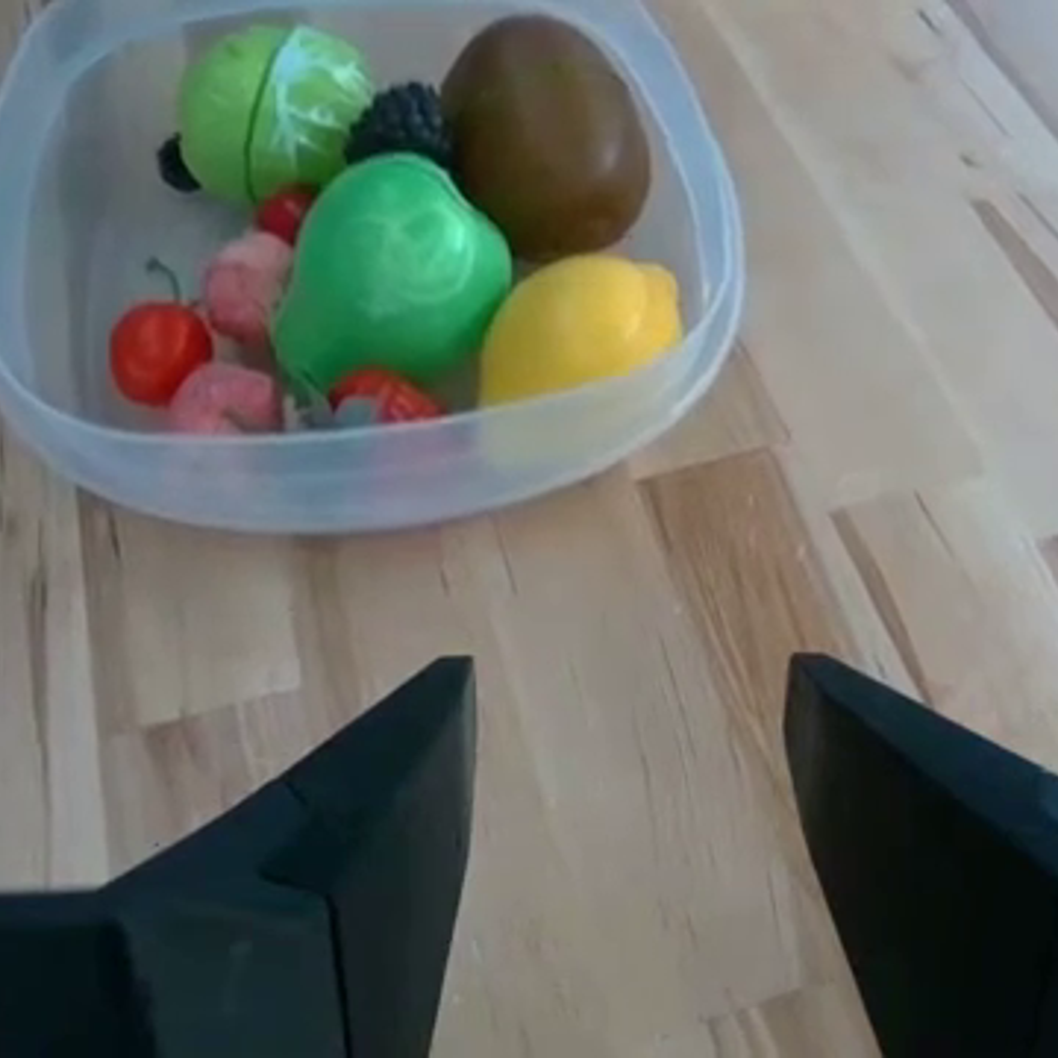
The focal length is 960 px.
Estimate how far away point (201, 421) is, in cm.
21.6
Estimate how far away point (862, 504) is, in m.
0.237
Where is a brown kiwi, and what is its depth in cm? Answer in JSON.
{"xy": [548, 130], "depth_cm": 22.6}
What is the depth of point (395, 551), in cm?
22.6
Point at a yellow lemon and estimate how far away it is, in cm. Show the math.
Location: (580, 318)
Edge pixels: (487, 341), (677, 299)
Span in pixels = √((677 − 487)² + (341 − 299)²) = 195 px
True span ≈ 4.3 cm
Depth = focal length × true span ÷ span in pixels = 960 × 4.3 ÷ 195 = 21.2 cm
